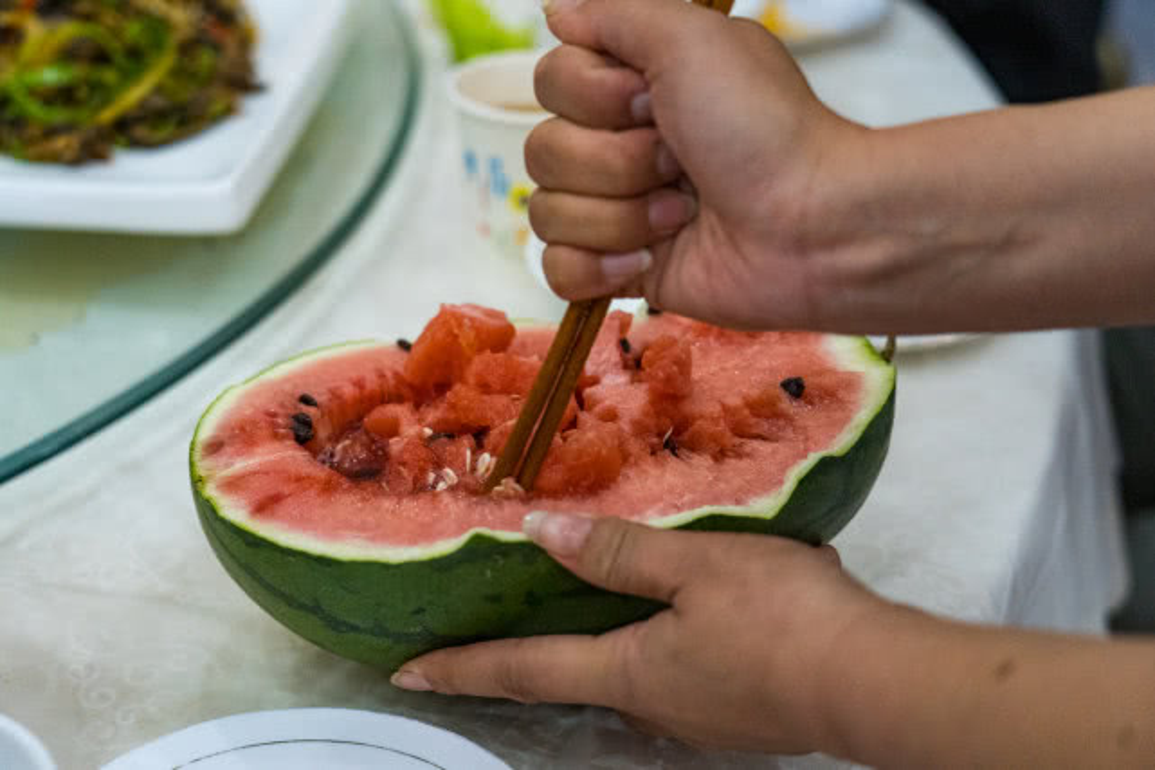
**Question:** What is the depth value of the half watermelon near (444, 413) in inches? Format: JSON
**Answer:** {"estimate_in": 23.7}

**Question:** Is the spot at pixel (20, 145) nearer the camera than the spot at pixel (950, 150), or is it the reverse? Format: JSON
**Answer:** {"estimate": "spot at pixel (950, 150)"}

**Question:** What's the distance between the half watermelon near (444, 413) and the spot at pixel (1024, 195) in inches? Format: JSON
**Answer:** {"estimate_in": 8.3}

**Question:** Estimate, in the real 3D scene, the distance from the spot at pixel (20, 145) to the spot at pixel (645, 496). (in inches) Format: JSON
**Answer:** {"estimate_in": 18.5}

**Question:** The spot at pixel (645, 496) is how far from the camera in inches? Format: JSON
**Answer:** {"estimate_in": 22.5}

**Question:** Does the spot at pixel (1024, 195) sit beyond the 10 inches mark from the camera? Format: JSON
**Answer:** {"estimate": true}

